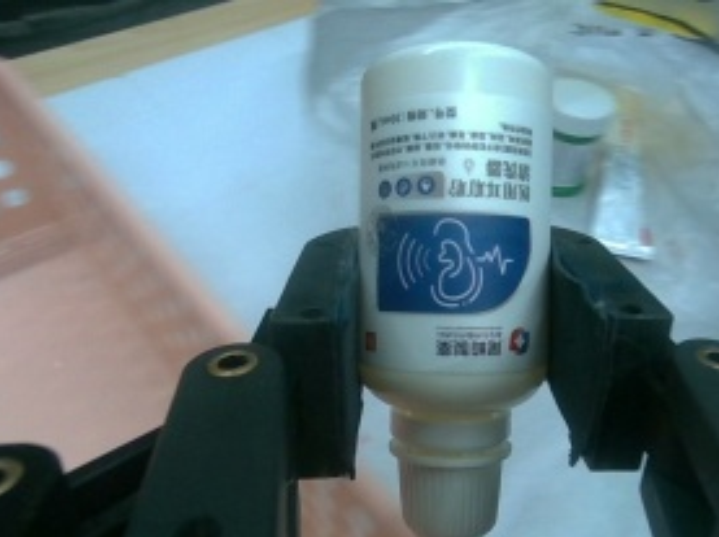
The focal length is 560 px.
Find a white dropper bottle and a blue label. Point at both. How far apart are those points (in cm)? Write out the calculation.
White dropper bottle: pixel (452, 97), depth ≈ 8.9 cm
Blue label: pixel (452, 255), depth ≈ 9.1 cm
Gap in the image plane ≈ 2.5 cm
Depth gap = 9.1 − 8.9 = 0.2 cm
Distance = √(gap in the image plane² + depth gap²) = √(2.5² + 0.2²) = 2.5 cm
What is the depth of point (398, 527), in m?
0.122
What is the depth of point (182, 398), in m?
0.068
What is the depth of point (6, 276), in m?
0.259
